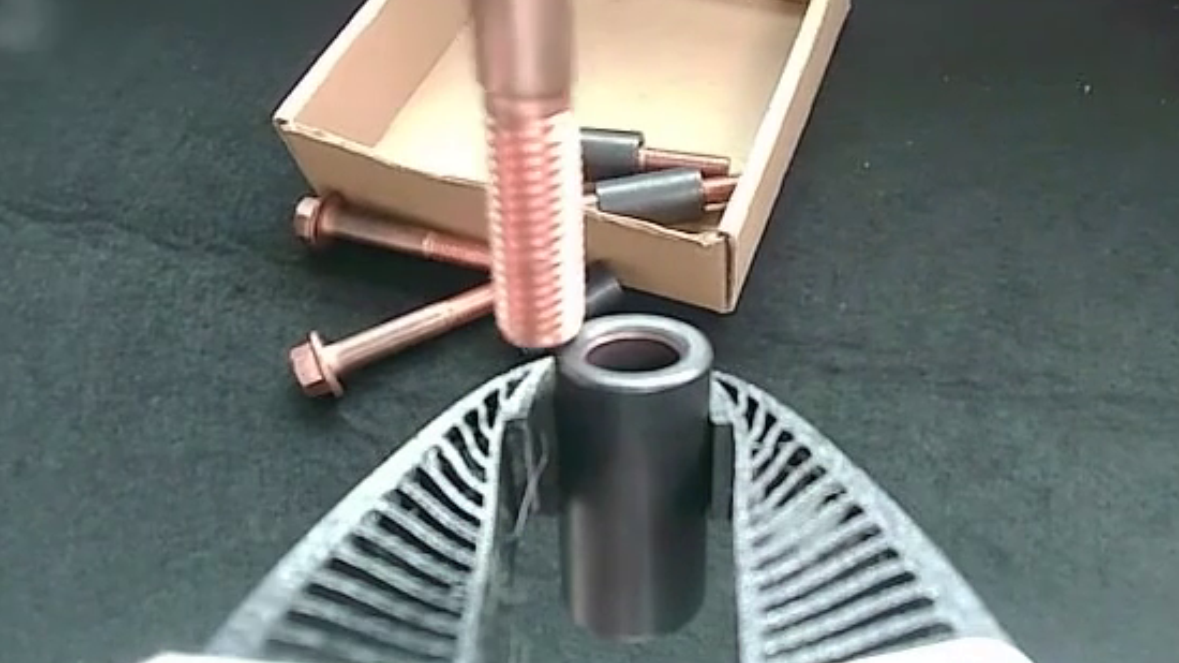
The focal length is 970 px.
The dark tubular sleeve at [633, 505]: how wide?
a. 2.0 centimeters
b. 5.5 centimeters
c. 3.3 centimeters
a
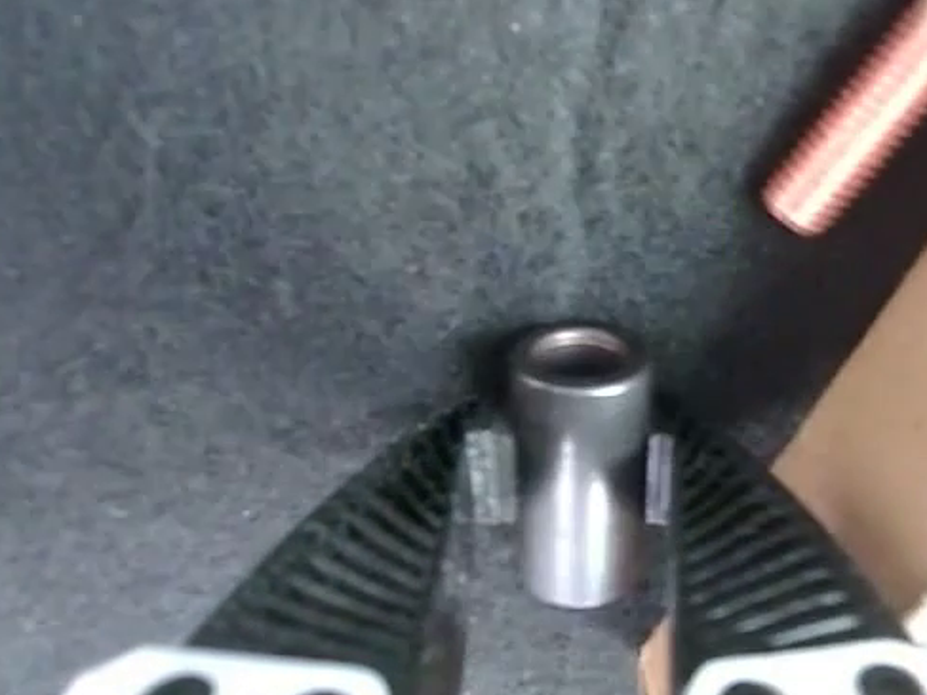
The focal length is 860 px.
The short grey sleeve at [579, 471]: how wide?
1.8 centimeters
